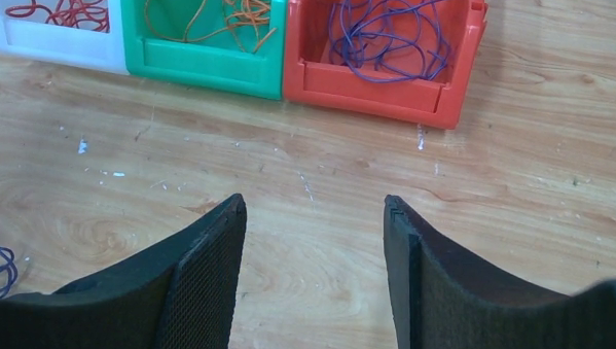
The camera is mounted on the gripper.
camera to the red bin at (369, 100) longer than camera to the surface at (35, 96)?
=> No
